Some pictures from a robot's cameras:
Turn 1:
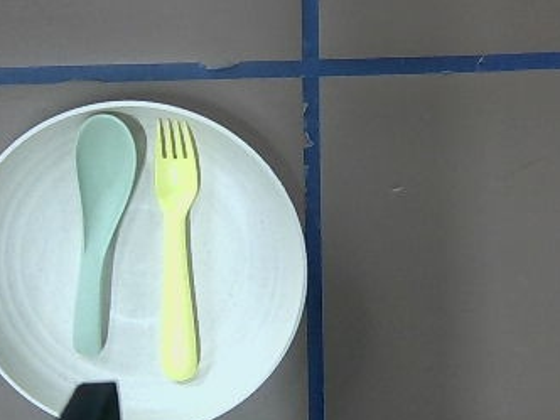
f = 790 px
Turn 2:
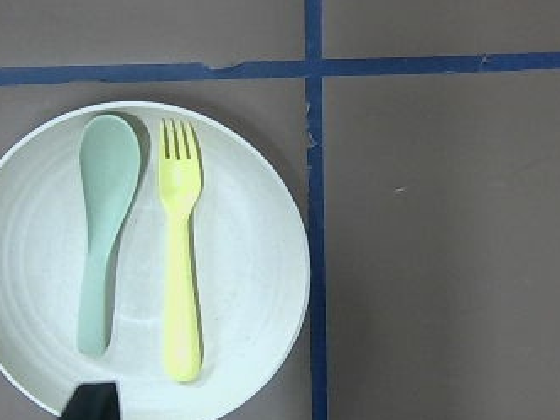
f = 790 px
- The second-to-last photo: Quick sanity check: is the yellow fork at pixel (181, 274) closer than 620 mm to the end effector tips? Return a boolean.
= True
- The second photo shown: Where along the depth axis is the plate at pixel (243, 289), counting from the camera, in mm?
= 481
